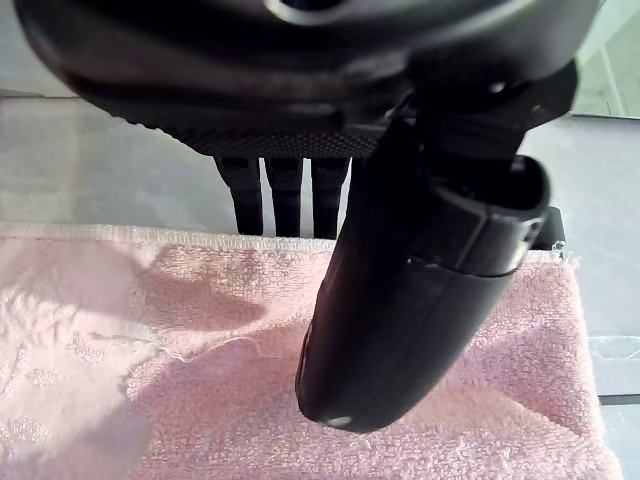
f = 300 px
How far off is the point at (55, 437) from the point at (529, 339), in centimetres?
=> 20 centimeters
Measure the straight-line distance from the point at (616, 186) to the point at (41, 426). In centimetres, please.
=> 37 centimeters
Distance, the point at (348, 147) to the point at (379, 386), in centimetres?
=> 5 centimeters
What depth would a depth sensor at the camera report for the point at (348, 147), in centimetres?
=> 6 centimeters
